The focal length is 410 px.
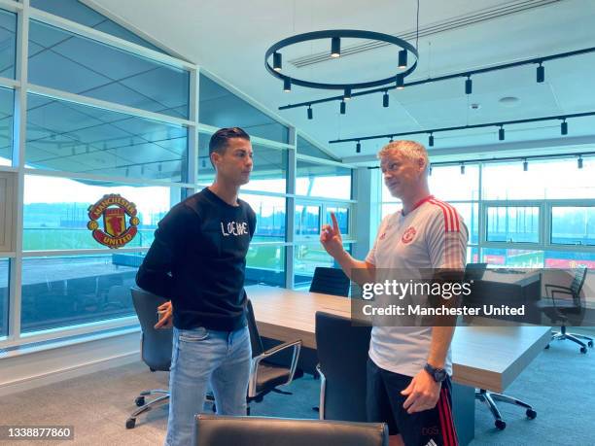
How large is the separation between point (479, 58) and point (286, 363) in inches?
141

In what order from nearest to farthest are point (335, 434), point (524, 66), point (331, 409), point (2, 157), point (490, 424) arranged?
point (335, 434) < point (331, 409) < point (490, 424) < point (2, 157) < point (524, 66)

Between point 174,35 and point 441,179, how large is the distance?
18.9 feet

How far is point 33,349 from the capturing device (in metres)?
3.63

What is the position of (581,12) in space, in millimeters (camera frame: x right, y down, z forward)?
(2327, -1727, 3389)

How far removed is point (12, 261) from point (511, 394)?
14.5 ft

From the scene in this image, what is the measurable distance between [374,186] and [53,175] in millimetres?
6220

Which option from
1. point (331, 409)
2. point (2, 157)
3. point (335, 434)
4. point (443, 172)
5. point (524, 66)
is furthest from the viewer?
point (443, 172)

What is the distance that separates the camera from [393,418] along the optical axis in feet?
4.69

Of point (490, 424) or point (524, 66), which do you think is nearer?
point (490, 424)

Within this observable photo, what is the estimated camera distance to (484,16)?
352 cm

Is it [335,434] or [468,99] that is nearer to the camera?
[335,434]

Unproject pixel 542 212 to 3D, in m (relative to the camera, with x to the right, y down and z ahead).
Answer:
(4.11, -0.18, 6.96)

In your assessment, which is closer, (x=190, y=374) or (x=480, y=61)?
(x=190, y=374)

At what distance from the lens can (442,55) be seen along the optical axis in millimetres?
4273

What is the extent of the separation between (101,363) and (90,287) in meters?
0.77

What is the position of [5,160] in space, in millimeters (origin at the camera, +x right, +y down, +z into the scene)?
(-2521, -537, 3572)

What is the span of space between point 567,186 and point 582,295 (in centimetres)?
198

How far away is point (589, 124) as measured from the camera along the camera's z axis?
18.0 feet

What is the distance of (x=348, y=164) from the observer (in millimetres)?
8156

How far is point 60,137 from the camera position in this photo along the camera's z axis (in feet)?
13.0

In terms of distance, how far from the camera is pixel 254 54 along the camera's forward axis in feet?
15.4

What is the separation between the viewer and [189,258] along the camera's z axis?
1526 millimetres
